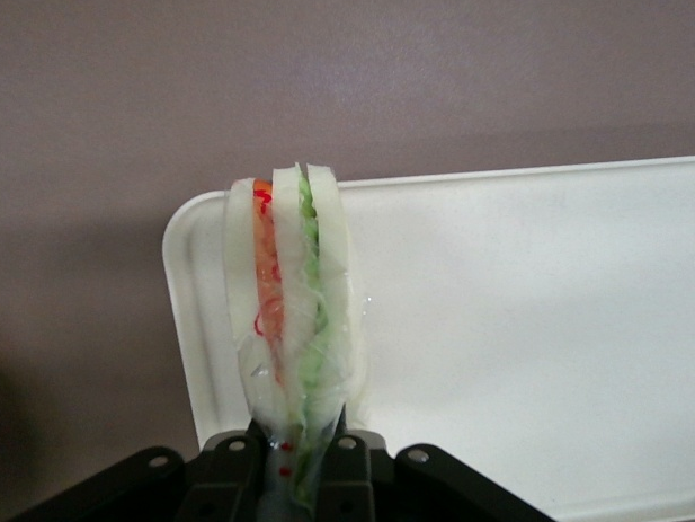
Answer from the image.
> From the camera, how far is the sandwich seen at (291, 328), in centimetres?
roughly 13.4 centimetres
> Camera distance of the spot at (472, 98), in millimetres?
roughly 246 millimetres
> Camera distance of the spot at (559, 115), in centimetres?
roughly 25.2 centimetres
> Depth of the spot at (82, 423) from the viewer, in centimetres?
roughly 27.2 centimetres
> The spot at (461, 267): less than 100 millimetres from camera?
no
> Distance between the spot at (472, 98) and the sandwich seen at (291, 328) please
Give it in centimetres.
roughly 18.1 centimetres
